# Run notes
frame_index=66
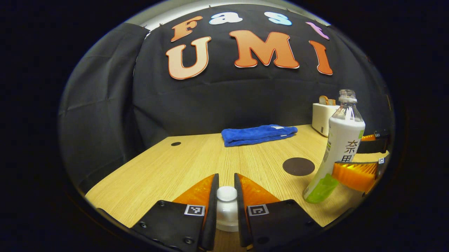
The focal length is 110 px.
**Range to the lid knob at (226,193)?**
Approx. 10 centimeters.

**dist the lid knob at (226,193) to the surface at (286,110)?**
Approx. 63 centimeters.

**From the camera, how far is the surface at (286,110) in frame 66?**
Approx. 58 centimeters.

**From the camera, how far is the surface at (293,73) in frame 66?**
Approx. 48 centimeters.

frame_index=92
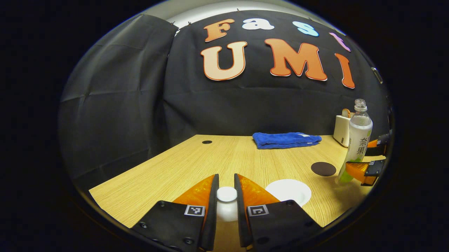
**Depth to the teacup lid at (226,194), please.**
Approx. 9 centimeters.

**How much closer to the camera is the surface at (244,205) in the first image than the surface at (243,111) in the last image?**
61 centimeters.

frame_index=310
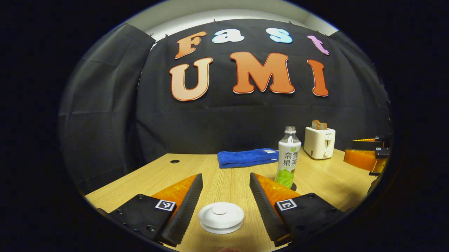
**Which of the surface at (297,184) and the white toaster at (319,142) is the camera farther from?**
The white toaster at (319,142).

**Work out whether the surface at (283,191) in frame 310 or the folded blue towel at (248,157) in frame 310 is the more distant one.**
The folded blue towel at (248,157) in frame 310.

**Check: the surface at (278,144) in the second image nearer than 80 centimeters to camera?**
Yes.

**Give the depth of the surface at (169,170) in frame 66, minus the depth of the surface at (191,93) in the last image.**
-36 centimeters.

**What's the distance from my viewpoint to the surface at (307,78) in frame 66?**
Approx. 45 centimeters.

